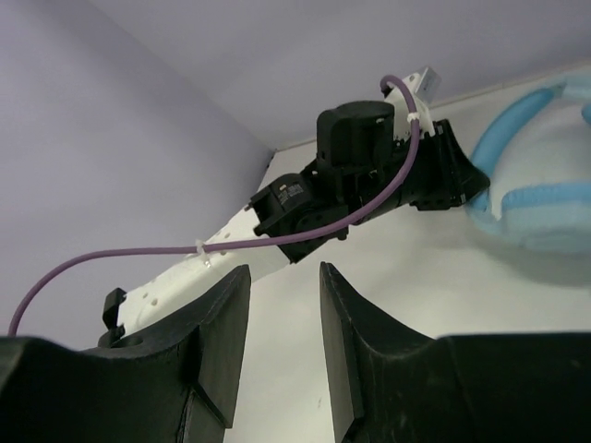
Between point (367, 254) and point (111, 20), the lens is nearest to point (367, 254).
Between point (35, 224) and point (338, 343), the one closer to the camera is point (338, 343).
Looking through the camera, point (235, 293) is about 0.112 metres away.
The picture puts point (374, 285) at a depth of 0.522 metres.
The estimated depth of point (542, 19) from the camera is 0.461 metres.
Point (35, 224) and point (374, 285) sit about 0.654 metres from each other.
